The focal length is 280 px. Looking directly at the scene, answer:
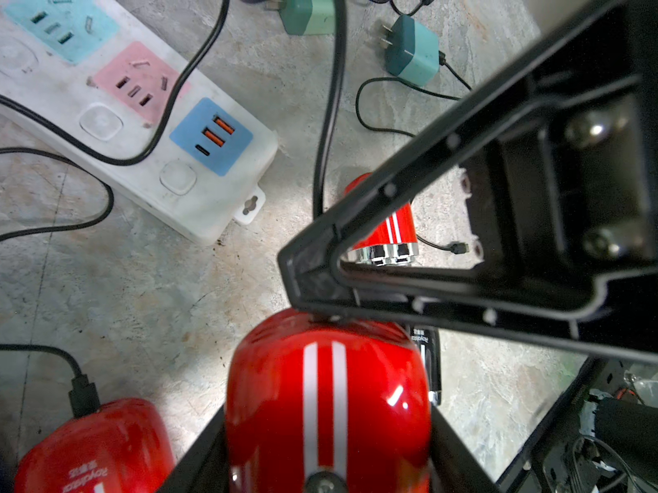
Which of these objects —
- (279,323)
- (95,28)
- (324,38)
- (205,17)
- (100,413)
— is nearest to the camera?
(279,323)

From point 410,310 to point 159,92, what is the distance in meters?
0.171

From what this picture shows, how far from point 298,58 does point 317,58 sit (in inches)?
0.71

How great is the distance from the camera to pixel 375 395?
6.4cm

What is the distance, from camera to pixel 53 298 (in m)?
0.143

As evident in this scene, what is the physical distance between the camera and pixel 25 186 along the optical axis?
14.6 cm

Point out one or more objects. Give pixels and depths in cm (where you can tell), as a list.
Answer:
- white power strip (194, 201): 15.1 cm
- electric shaver (325, 398): 6.3 cm
- black charging cable (325, 127)

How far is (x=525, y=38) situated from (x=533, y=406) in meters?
0.443

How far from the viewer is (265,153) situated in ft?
0.564

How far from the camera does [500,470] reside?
244mm

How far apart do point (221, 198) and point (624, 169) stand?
0.157m

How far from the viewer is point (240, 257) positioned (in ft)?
0.604

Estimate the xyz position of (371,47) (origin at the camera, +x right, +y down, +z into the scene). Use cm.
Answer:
(4.1, -17.9, 26.8)

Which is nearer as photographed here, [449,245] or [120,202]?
[120,202]

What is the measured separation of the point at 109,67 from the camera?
146 mm

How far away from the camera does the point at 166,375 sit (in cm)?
15.6

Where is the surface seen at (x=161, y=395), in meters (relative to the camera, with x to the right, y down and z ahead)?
(-0.094, 0.078, 0.154)

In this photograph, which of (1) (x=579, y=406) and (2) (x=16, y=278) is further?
(1) (x=579, y=406)
